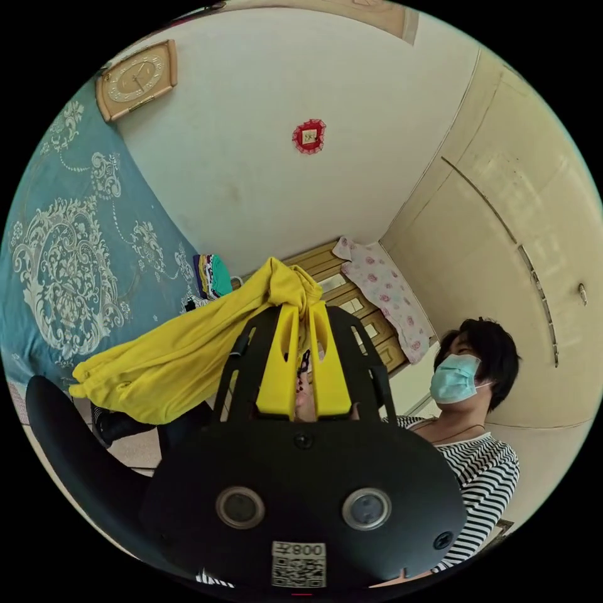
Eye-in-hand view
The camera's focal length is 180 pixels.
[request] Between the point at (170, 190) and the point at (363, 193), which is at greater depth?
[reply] The point at (363, 193).
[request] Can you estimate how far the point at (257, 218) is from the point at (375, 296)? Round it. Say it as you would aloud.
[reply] One hundred seventy-eight centimetres.
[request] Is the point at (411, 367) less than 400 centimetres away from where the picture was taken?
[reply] Yes.
